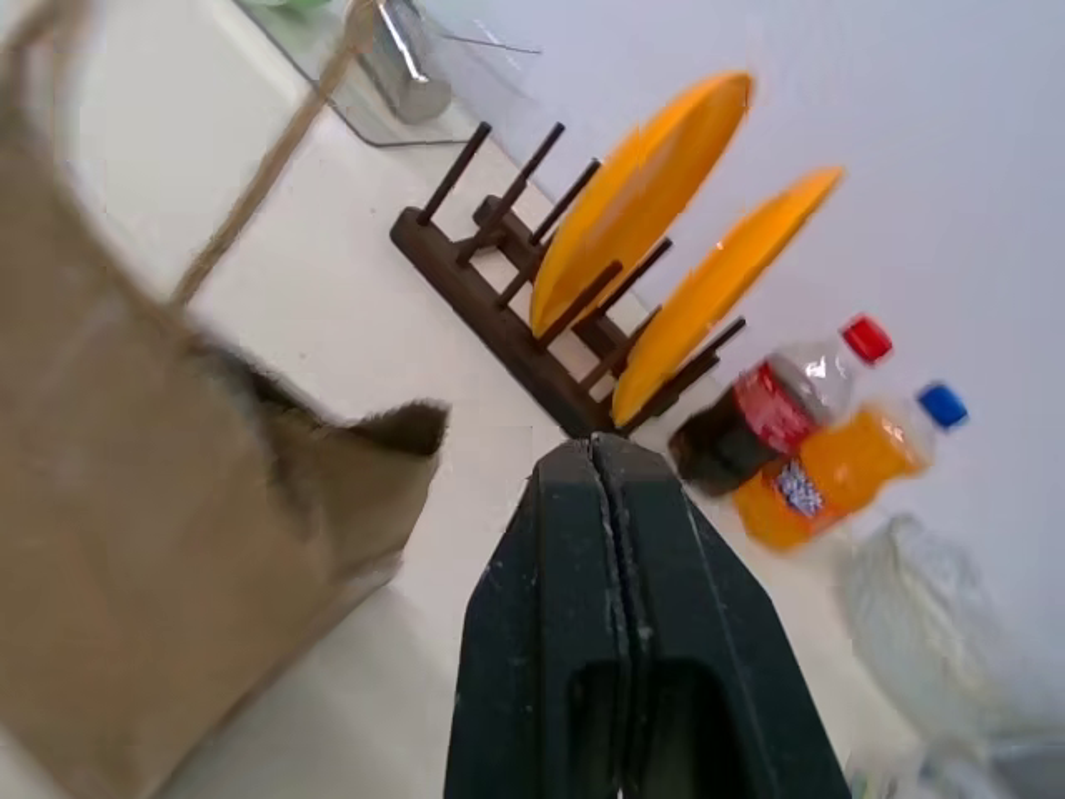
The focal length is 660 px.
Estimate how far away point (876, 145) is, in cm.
49.3
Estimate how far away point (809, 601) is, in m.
0.47
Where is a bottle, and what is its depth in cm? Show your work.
Position in the image: (796, 392)
Endpoints: (756, 368), (806, 436)
Apparent span = √((806 − 756)² + (436 − 368)²) = 84 px
Actual span ≈ 5.5 cm
Distance = focal length × actual span / apparent span = 660 × 5.5 / 84 = 43.2 cm
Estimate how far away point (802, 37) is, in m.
0.49
